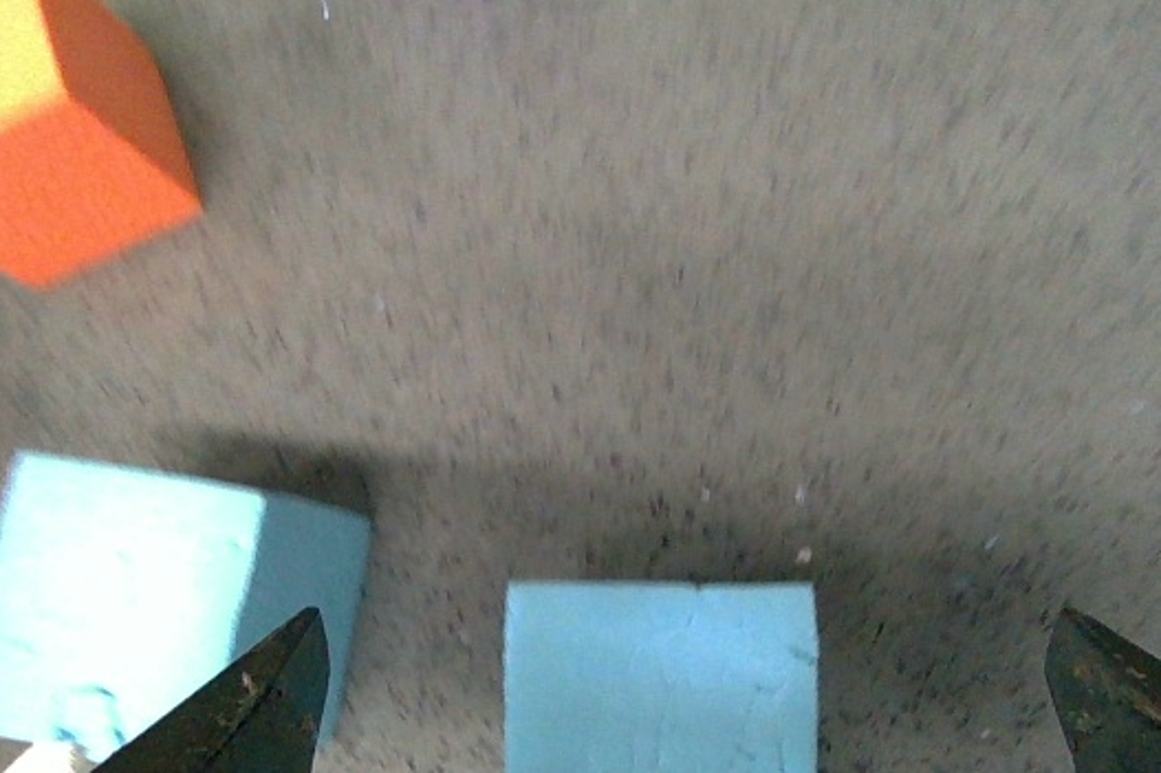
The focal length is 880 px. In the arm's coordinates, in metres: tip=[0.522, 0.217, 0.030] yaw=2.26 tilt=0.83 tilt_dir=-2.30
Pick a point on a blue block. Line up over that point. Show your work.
Blue block: at (657, 699)
Going straight down, the gripper lands at: (693, 657)
Offset right in the image ≈ -0.006 m
Offset up in the image ≈ -0.007 m
Image right, in the arm's axes = (cos(yaw), sin(yaw)) = (cos(2.26), sin(2.26)) = (-0.636, 0.772)
Image up, in the arm's axes = (-sin(yaw), cos(yaw)) = (-0.772, -0.636)
Move = offset right × image right + offset up × image up = -0.006 × (-0.636, 0.772) + (-0.007) × (-0.772, -0.636) = (0.009, 0.000) m
New position = tip + move = (0.522, 0.217) + (0.009, 0.000) = (0.531, 0.217) m
Length of the move = √(0.009² + 0.000²) = 0.009 m
Lined up before moving (within 0.02 m)? 0.009 < 0.02, so yes
